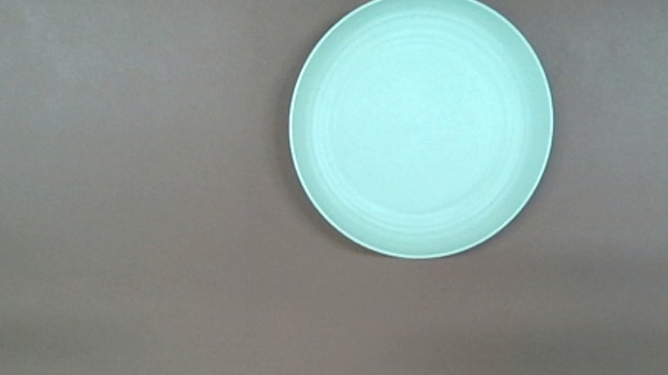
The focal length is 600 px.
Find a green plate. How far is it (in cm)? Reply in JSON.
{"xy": [420, 112], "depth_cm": 52.3}
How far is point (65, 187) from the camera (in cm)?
53.9
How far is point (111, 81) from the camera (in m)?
0.522
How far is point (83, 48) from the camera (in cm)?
51.6
